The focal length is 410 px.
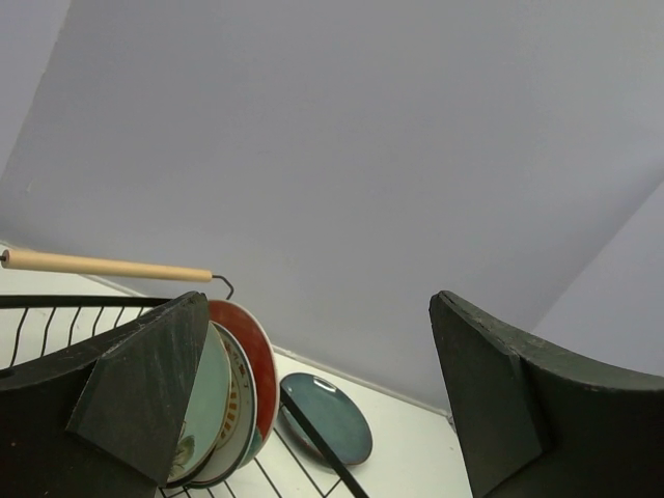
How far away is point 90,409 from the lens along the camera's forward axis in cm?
7.8

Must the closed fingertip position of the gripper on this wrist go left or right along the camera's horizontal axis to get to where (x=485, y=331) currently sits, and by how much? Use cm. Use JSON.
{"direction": "right", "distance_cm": 4.4}

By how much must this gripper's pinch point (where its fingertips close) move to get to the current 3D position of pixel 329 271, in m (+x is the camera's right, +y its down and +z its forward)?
(-0.006, 0.019, 0.718)

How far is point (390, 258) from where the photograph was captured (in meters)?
0.886

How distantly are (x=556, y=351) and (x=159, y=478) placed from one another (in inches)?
4.16

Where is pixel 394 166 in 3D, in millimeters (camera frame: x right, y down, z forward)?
(117, -172, 793)

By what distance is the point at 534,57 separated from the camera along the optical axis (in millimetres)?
756

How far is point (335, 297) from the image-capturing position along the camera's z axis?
90.0 cm

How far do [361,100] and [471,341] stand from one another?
683 mm

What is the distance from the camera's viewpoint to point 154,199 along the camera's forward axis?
2.381ft

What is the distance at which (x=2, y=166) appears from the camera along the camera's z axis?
640 millimetres

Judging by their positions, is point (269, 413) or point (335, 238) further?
point (335, 238)

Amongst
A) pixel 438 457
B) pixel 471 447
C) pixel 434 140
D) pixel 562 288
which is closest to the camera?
pixel 471 447

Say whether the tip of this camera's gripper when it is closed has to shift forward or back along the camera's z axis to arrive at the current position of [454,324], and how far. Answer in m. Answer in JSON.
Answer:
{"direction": "back", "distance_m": 0.025}

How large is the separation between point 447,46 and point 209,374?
2.163 feet

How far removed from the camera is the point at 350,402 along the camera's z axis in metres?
0.839

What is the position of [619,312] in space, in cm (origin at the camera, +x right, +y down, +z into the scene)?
(64.7, 13.2, 91.1)

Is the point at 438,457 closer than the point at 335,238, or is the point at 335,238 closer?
the point at 335,238

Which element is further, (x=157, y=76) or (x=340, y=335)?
(x=340, y=335)

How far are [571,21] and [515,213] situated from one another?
0.376m

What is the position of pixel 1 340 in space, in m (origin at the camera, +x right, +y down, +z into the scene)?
(-0.431, 0.111, 0.519)

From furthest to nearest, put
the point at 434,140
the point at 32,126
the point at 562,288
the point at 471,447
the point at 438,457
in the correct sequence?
the point at 562,288 → the point at 438,457 → the point at 434,140 → the point at 32,126 → the point at 471,447

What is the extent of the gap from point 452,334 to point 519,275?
0.953 meters

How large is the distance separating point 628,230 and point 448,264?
1.502 feet

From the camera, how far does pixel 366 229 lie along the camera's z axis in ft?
2.764

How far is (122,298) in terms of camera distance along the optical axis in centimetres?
48.7

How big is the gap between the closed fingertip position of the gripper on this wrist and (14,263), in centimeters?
36.6
